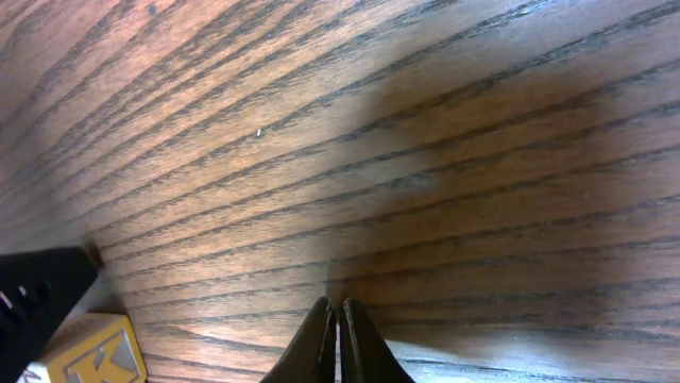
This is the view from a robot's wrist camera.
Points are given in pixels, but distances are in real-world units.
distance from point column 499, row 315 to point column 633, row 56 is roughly 5.9 centimetres
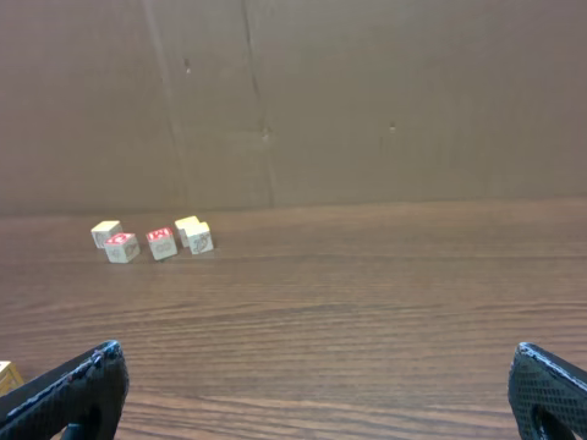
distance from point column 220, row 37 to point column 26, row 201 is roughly 49.3 centimetres
